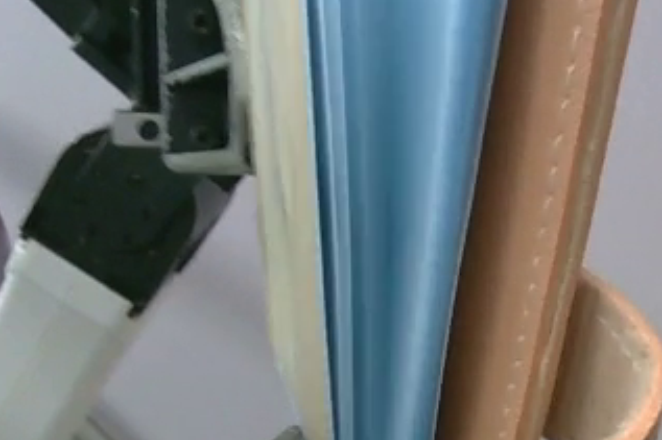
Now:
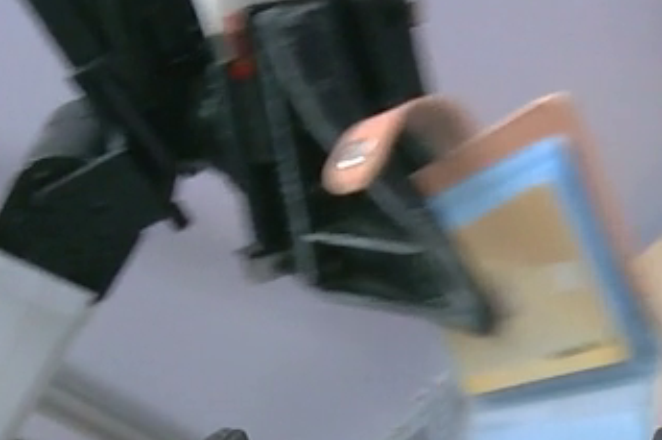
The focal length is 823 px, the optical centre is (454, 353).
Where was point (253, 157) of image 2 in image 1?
moved
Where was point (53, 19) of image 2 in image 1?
moved
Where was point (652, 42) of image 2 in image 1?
out of view
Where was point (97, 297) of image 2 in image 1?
moved
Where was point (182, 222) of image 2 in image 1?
moved
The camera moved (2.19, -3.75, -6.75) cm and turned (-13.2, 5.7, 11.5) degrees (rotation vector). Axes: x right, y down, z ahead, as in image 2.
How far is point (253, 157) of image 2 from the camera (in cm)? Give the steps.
Match in image 1: it moved, so can't triangulate
Depth by eye: about 29.1 cm
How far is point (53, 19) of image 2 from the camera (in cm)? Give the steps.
Match in image 1: it moved, so can't triangulate
Depth by eye: about 32.2 cm
